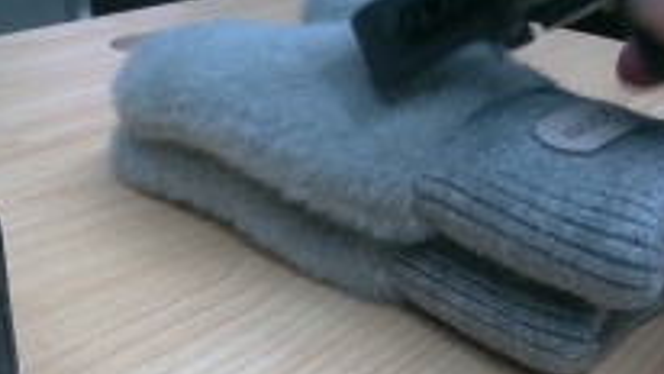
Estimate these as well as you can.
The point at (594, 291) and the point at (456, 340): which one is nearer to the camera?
The point at (594, 291)
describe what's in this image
A pair of fuzzy grey knit items, probably mittens or gloves, lies stacked on a light wood-grain surface, with a blurry black object above them at the top.
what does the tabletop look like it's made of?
It looks like light-coloured wood or a wood-grain laminate.
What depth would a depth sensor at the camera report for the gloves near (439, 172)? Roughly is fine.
192mm
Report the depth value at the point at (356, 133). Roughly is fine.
209mm
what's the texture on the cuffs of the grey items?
ribbed knit with darker lines
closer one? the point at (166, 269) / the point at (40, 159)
The point at (166, 269)
